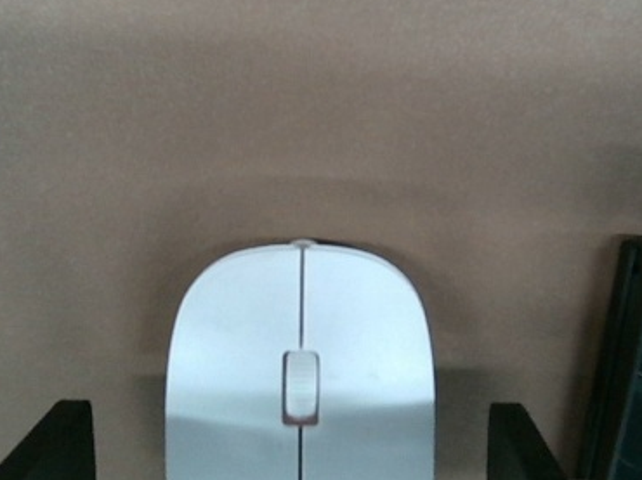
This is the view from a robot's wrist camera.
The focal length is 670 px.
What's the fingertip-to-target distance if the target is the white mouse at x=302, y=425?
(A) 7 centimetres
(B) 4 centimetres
B
